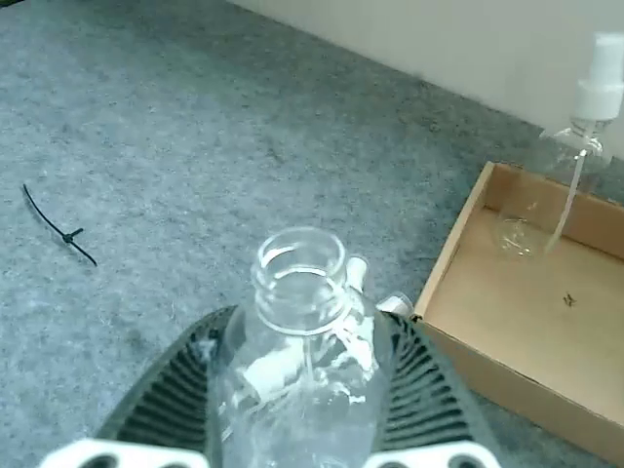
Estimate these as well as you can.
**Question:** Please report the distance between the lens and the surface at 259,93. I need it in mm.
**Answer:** about 433 millimetres

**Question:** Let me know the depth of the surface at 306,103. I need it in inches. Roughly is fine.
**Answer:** about 17 inches

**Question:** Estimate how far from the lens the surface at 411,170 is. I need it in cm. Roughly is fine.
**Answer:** about 37 centimetres

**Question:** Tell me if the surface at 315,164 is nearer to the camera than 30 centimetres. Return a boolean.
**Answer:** false

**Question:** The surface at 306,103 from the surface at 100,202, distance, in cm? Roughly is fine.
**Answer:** about 20 centimetres

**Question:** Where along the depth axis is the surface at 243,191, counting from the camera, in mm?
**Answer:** about 343 millimetres

